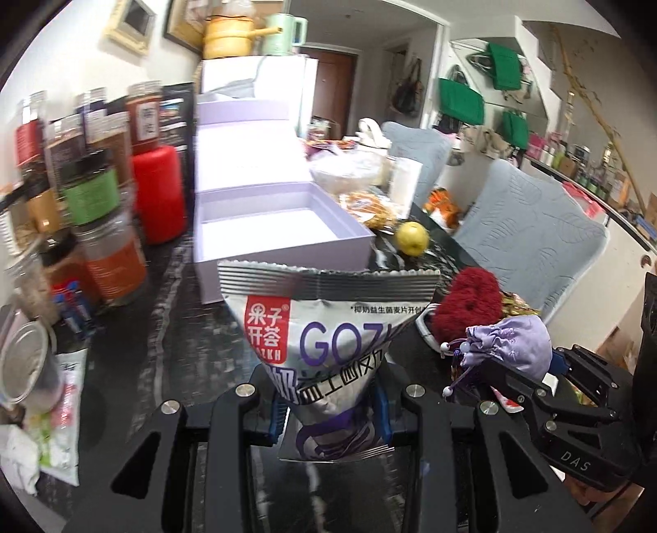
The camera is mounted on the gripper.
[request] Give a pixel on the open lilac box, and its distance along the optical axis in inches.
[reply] (283, 226), 17 inches
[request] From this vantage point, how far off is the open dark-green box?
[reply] Not in the image
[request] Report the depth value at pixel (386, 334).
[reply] 3 inches
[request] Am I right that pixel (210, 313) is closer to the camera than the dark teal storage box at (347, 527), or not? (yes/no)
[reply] Not visible
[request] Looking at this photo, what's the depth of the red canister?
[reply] 12 inches
